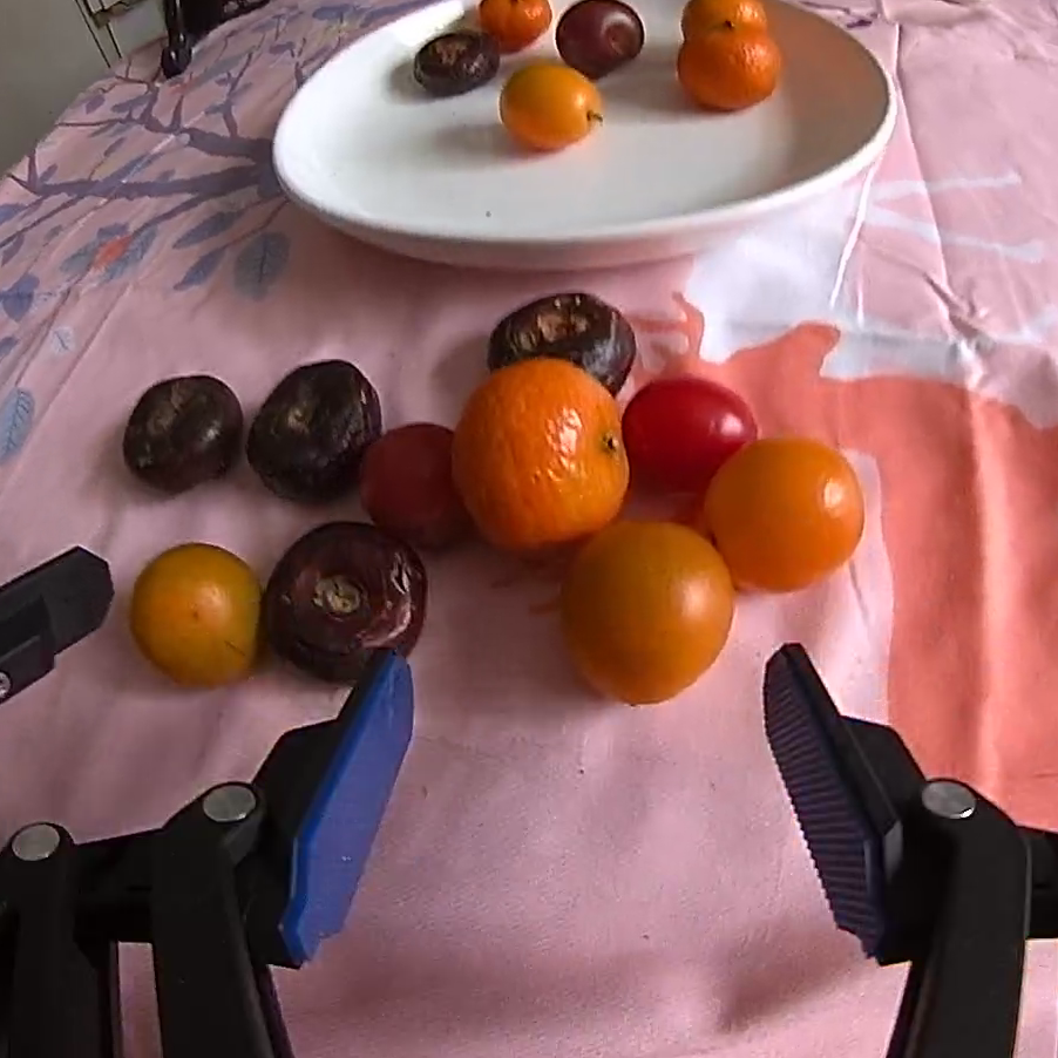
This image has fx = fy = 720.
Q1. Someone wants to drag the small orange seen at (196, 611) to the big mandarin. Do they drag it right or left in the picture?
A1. right

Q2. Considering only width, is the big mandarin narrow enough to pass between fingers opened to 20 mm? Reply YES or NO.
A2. NO

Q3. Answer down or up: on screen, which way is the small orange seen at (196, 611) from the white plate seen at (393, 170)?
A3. down

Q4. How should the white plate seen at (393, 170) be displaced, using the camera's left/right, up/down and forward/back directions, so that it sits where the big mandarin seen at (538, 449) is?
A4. right by 72 mm, then down by 122 mm, then back by 122 mm

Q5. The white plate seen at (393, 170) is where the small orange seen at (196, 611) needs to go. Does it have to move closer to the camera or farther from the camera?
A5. farther

